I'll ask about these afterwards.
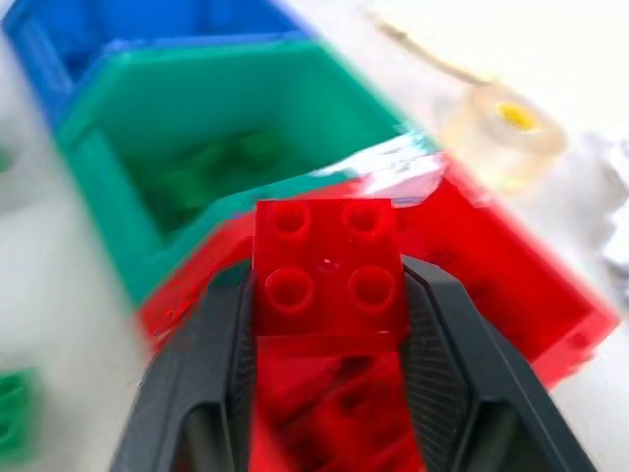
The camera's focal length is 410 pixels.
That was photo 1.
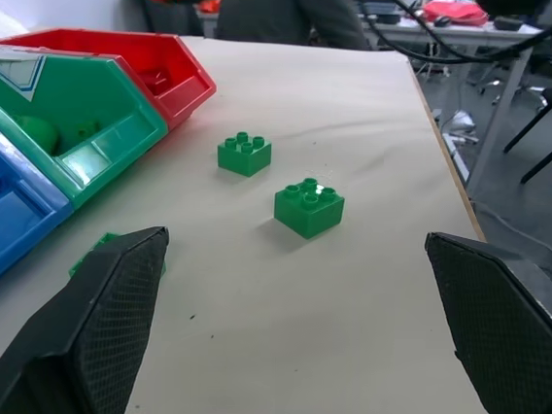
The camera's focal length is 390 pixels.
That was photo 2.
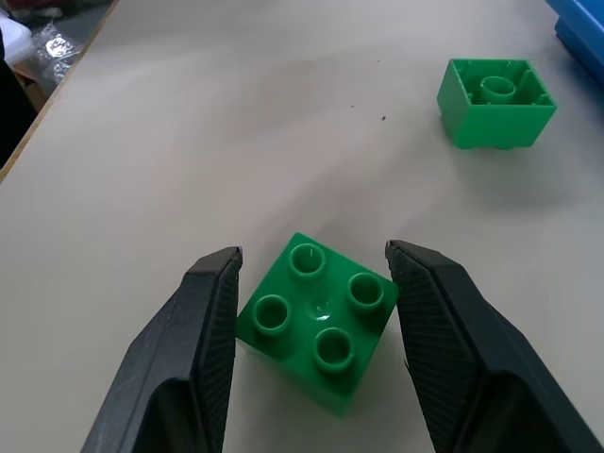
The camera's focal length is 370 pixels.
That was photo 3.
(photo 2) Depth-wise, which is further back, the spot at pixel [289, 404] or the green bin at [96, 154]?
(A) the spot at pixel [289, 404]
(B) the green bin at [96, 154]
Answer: (B)
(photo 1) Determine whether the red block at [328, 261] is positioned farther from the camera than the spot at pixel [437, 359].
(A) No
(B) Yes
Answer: (B)
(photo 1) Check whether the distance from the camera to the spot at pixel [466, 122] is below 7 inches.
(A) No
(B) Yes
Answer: (A)
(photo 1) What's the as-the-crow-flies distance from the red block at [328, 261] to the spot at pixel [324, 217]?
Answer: 0.4 inches
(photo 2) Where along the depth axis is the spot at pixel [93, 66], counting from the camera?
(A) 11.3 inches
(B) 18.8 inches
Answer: (A)
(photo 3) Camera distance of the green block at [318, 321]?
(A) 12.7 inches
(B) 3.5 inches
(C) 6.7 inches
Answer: (B)
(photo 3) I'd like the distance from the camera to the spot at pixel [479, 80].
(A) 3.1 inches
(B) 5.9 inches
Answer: (B)
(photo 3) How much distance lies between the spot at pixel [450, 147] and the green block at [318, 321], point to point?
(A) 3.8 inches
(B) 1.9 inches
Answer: (A)
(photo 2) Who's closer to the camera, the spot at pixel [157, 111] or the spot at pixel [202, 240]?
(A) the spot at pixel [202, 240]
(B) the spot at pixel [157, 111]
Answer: (A)
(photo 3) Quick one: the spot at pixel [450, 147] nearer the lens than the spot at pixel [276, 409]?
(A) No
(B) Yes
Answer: (A)
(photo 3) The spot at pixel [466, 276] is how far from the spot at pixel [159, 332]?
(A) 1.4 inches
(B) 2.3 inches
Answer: (B)
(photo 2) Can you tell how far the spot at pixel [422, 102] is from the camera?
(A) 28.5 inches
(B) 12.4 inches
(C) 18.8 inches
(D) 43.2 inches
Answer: (C)
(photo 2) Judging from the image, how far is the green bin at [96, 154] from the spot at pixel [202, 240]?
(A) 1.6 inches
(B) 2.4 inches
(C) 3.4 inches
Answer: (C)
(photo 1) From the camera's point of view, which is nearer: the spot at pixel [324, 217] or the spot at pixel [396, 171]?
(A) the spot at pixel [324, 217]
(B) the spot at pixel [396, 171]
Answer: (A)
